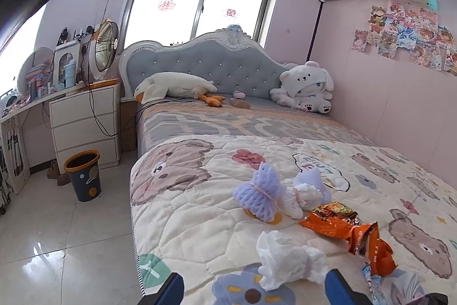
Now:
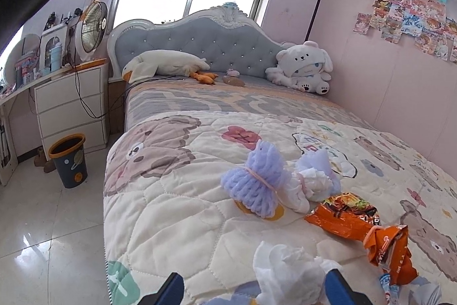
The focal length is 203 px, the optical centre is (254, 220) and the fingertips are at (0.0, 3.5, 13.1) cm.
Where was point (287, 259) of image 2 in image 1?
[278, 239]
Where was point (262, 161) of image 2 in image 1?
[263, 178]
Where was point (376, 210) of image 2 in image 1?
[357, 214]
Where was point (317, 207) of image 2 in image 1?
[309, 214]
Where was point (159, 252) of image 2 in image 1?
[186, 244]
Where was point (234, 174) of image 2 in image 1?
[242, 188]
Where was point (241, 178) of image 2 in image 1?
[248, 191]
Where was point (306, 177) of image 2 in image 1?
[299, 190]
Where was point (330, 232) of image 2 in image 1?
[320, 233]
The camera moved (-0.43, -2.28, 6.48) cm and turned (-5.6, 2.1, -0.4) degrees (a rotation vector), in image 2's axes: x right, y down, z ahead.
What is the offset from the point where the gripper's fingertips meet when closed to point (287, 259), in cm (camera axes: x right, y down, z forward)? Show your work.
In image 1: (278, 239)
Lens distortion: small
With the camera's turn undone = (278, 239) rotated by (5.6, -2.1, 0.4) degrees = (270, 219)
Parallax in y = 219 - 259 = -40 px
Pixels from centre = 219 - 220 = -1 px
Depth = (focal length * move down - pixels from centre * move ahead) / parallax = (203 * (-2.28) - (-1) * 6.48) / (-40) = (-462.84 - (-6.48)) / (-40) = -456.36 / (-40) = 11.4 cm
Right of the camera = (x - centre x) * depth / focal length = (287 - 254) * 11.4 / 203 = 1.9 cm
Down from the camera = (y - centre y) * depth / focal length = (259 - 220) * 11.4 / 203 = 2.2 cm
Offset = (right, down, depth) - fingertips = (1.9, 2.2, 11.4) - (0.0, 3.5, 13.1) = (1.9, -1.3, -1.7) cm
Between the fingers? maybe
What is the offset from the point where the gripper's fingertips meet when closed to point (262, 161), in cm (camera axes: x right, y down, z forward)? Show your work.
In image 1: (263, 178)
Lens distortion: small
With the camera's turn undone = (263, 178) rotated by (5.6, -2.1, 0.4) degrees = (256, 157)
Parallax in x = 256 - 262 = -6 px, too small to triangulate
Estimated depth ~ 19.4 cm
Right of the camera ~ 0.8 cm
Down from the camera ~ -5.8 cm
Offset = (right, down, depth) - fingertips = (0.8, -5.8, 19.4) - (0.0, 3.5, 13.1) = (0.8, -9.3, 6.3) cm
Between the fingers? no
